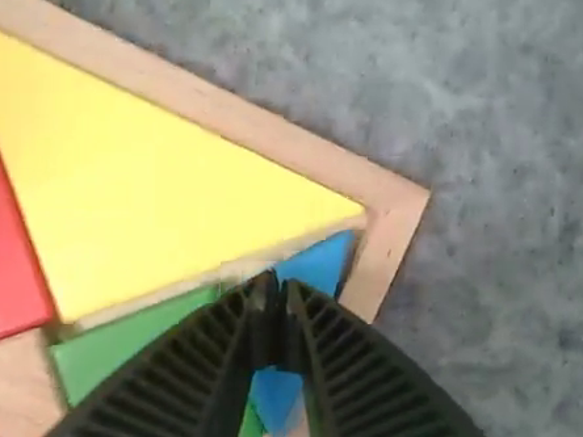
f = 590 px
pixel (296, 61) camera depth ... 5 in.
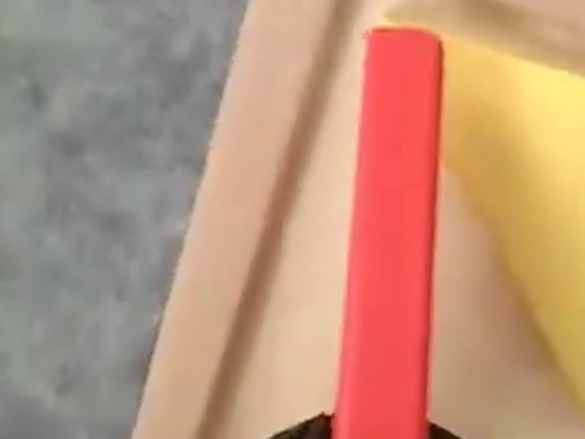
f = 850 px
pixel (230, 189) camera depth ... 5 in.
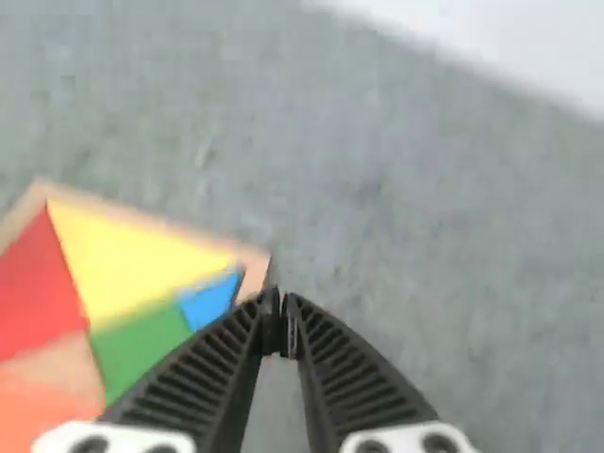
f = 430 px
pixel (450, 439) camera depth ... 3 in.
